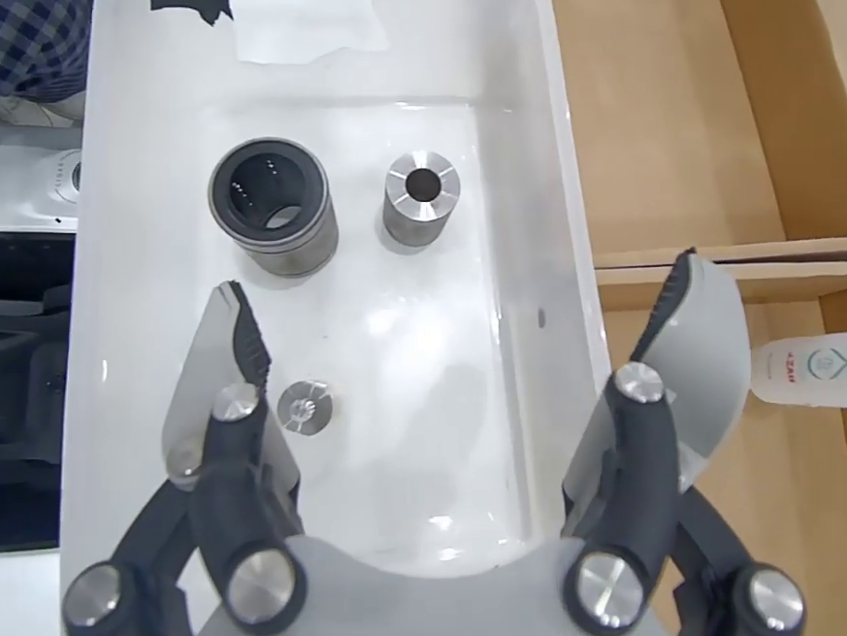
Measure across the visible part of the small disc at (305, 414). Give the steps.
True span ≈ 2.4 cm
Edges: (305, 381), (305, 435)
Span in pixels = 435 - 381 = 54 px
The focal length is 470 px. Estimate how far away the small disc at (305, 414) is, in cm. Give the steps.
Depth = focal length * true span / span in pixels = 470 * 2.4 / 54 = 20.9 cm
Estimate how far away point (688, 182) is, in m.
0.32
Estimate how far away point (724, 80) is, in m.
0.34
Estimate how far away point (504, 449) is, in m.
0.27
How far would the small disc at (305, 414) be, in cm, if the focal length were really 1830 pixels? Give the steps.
Depth = focal length * true span / span in pixels = 1830 * 2.4 / 54 = 81.3 cm
